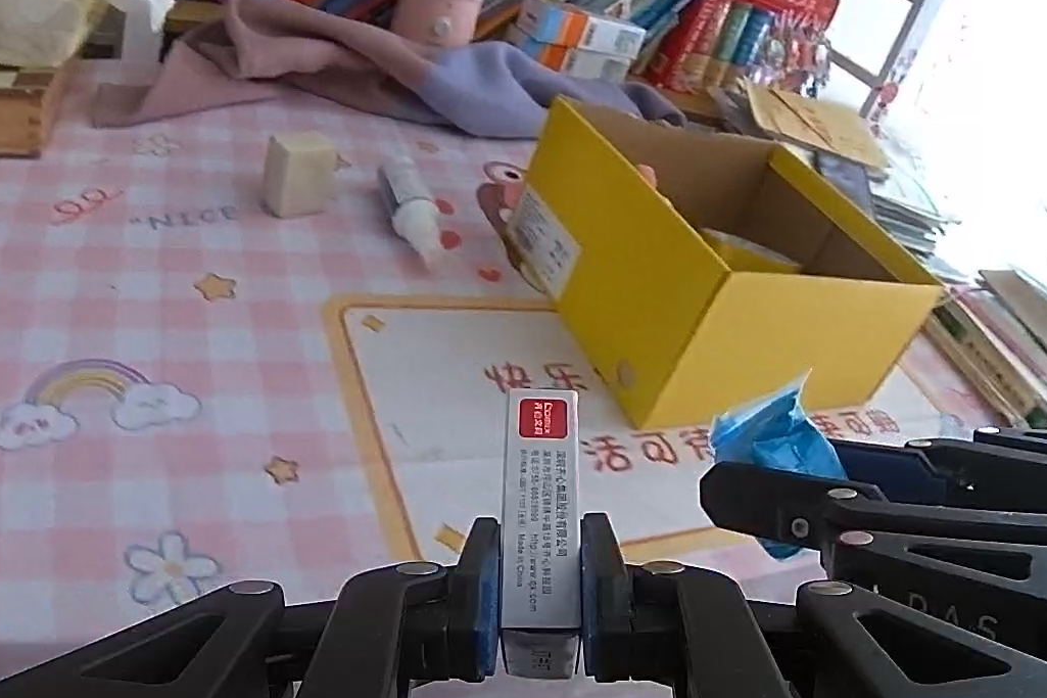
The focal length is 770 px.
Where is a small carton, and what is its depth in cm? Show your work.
Location: (543, 449)
Edge pixels: (502, 534), (578, 534)
Size in pixels = 578 − 502 = 76 px
Physical size ≈ 1.3 cm
Depth = focal length × physical size / size in pixels = 770 × 1.3 / 76 = 13.2 cm
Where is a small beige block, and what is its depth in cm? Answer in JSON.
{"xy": [299, 172], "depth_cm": 48.8}
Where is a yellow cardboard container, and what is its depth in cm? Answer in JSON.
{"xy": [685, 338], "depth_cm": 41.7}
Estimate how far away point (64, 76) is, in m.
0.505
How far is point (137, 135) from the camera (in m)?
0.523
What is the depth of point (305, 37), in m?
0.630
